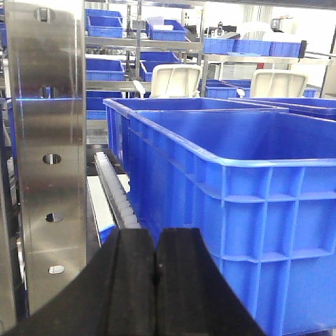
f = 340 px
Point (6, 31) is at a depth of 20 cm.
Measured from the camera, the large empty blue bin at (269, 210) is 26 cm away.
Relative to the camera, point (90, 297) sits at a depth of 8 cm.
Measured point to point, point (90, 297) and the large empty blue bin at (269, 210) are 21 cm apart.
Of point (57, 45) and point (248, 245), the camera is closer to point (57, 45).
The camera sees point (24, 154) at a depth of 23 cm.
